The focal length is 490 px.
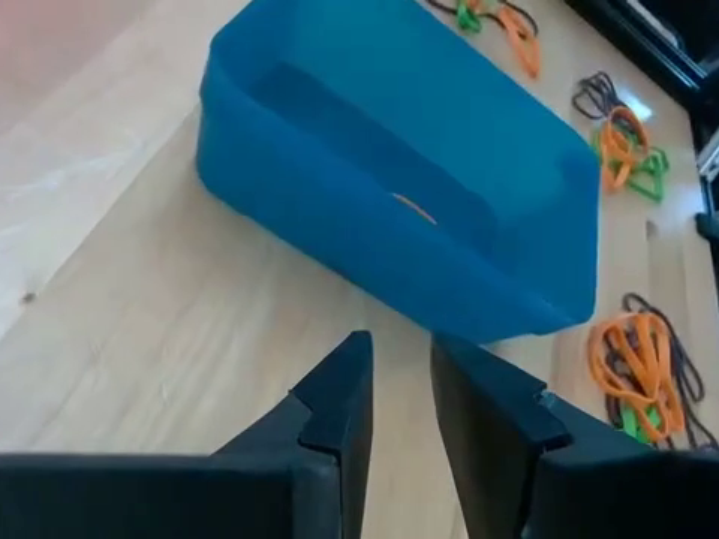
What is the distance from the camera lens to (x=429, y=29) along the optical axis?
0.249 m

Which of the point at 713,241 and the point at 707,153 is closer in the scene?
the point at 713,241

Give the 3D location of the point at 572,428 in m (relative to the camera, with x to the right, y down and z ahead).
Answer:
(0.028, 0.021, 0.063)

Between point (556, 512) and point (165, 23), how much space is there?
0.272 meters

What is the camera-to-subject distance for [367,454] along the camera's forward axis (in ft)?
0.296

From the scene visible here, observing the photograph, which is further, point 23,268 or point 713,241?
point 713,241

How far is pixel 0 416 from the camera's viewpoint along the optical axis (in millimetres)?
148

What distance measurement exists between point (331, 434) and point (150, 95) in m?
0.212

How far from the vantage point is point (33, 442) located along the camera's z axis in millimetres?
149

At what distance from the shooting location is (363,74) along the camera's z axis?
273 mm

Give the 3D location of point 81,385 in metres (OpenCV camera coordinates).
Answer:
(-0.094, 0.039, 0.162)

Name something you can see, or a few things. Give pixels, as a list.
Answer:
- blue basket (394,178)
- orange rubber band (415,207)

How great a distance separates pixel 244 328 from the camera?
0.199 metres

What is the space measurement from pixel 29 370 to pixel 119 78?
13.5cm

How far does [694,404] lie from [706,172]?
0.993ft

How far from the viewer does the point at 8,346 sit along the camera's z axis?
6.15 inches

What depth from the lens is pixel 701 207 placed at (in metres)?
0.480

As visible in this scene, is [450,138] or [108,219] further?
[450,138]
